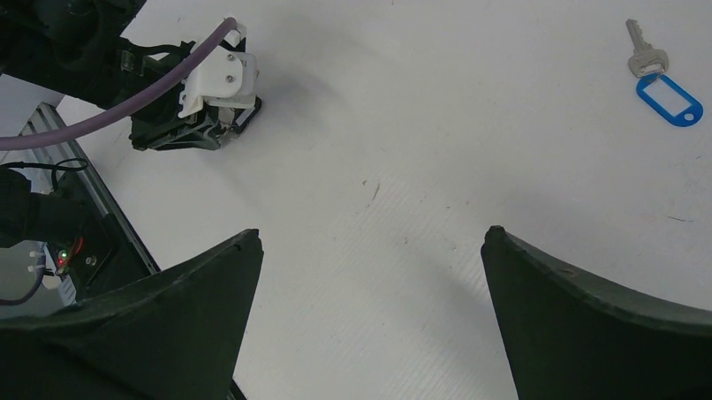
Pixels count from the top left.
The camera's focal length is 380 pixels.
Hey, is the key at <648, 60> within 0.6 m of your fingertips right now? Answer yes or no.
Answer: yes
